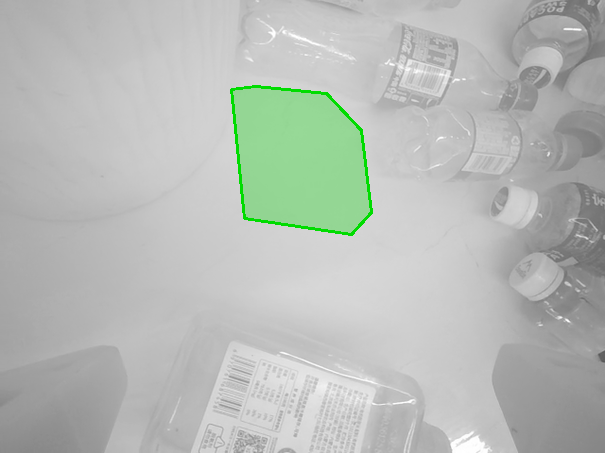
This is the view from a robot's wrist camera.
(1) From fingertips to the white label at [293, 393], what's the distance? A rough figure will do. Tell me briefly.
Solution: The straight-line distance between the gripper tips and the white label at [293, 393] is 12 centimetres.
